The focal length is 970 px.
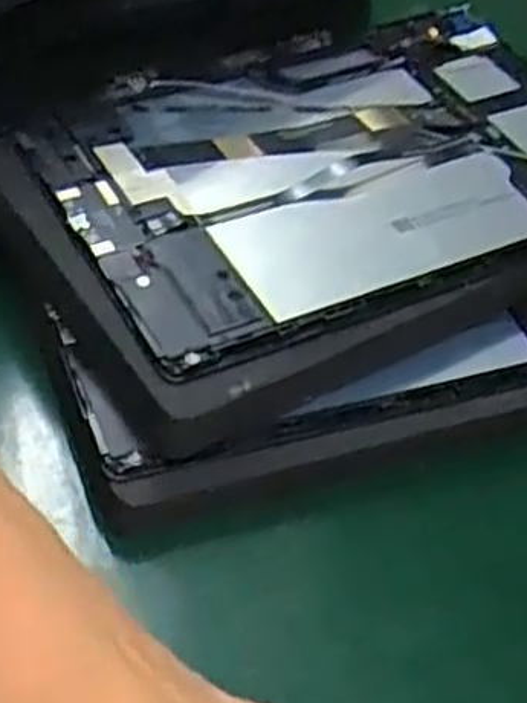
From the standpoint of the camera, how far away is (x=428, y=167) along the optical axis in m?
0.401

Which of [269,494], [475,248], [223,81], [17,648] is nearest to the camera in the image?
[17,648]

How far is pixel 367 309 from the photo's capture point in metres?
0.344

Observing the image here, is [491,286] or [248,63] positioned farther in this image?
[248,63]

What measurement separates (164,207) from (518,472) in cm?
16.0

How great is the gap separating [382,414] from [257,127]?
13.3 cm

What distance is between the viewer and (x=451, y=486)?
0.352 meters

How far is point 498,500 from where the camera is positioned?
35.4cm

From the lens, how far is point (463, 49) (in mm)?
466

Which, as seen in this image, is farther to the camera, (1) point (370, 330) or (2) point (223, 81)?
(2) point (223, 81)

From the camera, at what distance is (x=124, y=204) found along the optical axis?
35.8cm

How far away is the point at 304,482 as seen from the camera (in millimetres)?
338

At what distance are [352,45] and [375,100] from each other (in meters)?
0.039

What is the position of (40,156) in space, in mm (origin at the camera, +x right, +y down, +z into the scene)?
(-86, -75, 368)

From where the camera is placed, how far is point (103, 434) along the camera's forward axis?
323mm

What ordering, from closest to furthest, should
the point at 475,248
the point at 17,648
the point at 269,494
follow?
1. the point at 17,648
2. the point at 269,494
3. the point at 475,248

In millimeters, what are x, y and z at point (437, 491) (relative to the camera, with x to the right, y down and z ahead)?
(60, 49, 350)

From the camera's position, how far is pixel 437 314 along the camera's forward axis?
0.364 meters

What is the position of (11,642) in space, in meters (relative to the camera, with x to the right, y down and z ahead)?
(-0.054, 0.062, 0.201)

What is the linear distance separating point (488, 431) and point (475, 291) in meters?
0.052

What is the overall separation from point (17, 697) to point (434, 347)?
228 millimetres

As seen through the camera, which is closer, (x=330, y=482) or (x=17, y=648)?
(x=17, y=648)
